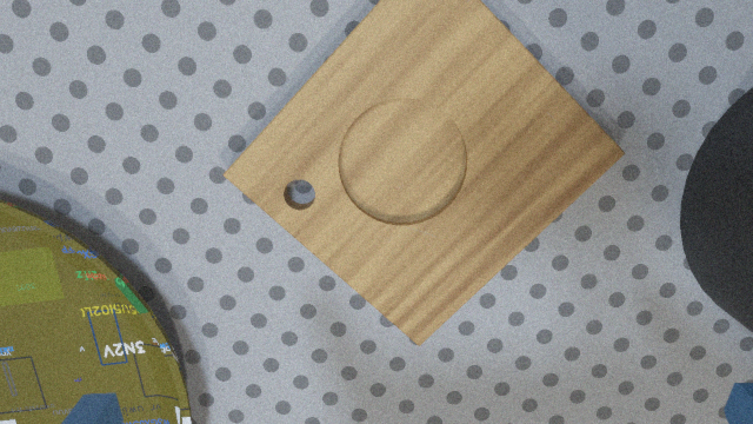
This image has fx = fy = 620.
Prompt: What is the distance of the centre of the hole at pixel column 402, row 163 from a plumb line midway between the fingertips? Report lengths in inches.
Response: 0.8in

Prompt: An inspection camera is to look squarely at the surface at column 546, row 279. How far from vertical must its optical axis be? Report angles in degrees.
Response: 0°

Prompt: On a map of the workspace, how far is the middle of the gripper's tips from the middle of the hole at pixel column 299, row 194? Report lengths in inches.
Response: 1.4in

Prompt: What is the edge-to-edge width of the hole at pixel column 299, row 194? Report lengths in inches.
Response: 0.4in

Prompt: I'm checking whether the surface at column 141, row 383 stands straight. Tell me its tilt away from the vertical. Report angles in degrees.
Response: 90°

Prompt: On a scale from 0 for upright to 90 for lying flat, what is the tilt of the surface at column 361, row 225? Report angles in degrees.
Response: 90°

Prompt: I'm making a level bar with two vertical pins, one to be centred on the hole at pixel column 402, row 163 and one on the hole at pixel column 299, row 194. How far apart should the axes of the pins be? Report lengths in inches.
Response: 1.4in

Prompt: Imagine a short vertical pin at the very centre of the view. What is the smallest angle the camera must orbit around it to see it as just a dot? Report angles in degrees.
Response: 16°

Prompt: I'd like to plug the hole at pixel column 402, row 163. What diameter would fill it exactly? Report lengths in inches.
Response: 1.7in

